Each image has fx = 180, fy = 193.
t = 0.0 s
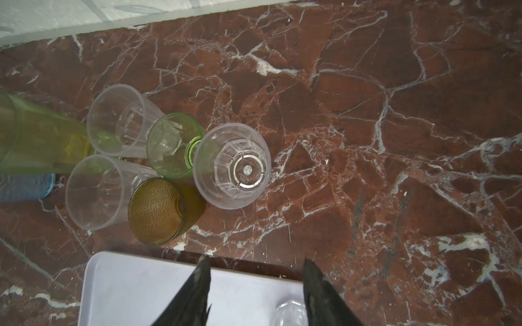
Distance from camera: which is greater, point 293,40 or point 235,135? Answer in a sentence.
Given point 293,40 and point 235,135, the farther one from the lens is point 293,40.
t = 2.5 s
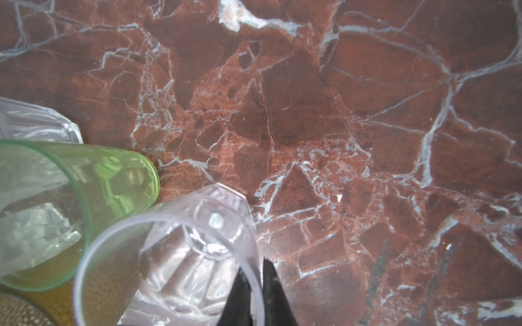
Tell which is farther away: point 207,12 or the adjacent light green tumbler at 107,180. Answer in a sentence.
Of point 207,12 and the adjacent light green tumbler at 107,180, the more distant from the viewpoint is point 207,12.
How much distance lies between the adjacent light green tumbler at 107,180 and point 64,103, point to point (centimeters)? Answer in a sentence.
The adjacent light green tumbler at 107,180 and point 64,103 are 11.5 cm apart.
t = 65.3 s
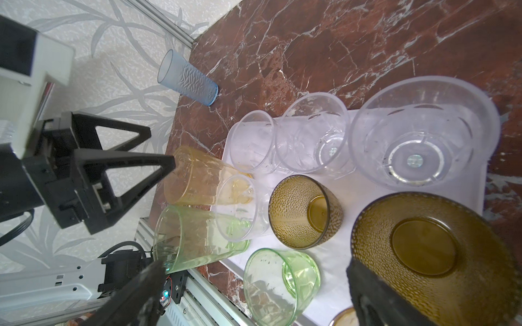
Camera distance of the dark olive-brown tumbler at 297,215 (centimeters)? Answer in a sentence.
From the viewpoint of this photo, the dark olive-brown tumbler at 297,215 is 25.2 cm away.
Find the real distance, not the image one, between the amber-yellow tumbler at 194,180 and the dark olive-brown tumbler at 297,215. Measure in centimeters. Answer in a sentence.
From the amber-yellow tumbler at 194,180 to the dark olive-brown tumbler at 297,215 it is 14.6 cm.
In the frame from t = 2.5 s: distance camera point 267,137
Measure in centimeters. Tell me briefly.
Point 267,137 lies at roughly 15.6 cm from the camera.
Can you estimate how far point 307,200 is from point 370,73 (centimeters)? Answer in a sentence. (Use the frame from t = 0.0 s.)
In the real scene, point 370,73 and point 307,200 are separated by 18.9 cm, point to point.
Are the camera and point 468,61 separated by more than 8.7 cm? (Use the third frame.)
yes
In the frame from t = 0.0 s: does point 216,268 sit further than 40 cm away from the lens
no
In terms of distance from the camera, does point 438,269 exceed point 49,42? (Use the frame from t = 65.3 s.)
yes
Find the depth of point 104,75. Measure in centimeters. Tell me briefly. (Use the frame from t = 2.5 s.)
The camera sees point 104,75 at a depth of 15.8 cm.
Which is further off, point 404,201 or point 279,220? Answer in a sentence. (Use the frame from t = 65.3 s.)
Of the two, point 404,201 and point 279,220, the farther is point 279,220.
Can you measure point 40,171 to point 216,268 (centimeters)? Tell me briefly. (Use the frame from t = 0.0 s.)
The distance of point 40,171 from point 216,268 is about 25.1 cm.
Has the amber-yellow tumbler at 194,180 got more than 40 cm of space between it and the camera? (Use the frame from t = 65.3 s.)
no
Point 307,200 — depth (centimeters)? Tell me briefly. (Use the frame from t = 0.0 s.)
The distance between the lens and point 307,200 is 25.8 cm.
